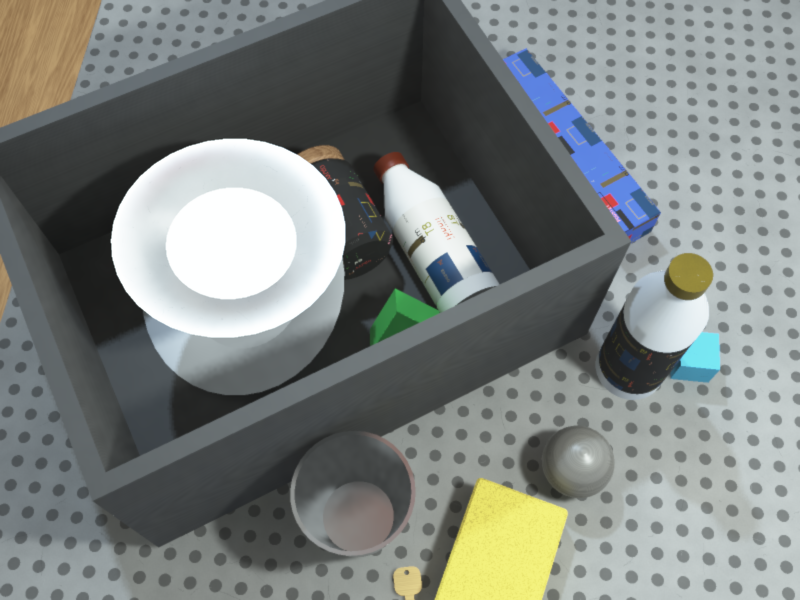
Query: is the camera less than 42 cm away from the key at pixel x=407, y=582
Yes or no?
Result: No
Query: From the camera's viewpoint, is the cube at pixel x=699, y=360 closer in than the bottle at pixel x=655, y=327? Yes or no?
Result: No
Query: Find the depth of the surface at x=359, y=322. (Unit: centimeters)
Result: About 79.9 cm
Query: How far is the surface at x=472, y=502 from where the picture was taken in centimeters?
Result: About 70.4 cm
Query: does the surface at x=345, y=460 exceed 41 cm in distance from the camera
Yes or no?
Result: Yes
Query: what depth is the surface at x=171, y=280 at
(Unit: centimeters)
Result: About 68.1 cm
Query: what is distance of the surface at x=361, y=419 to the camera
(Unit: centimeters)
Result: About 69.2 cm
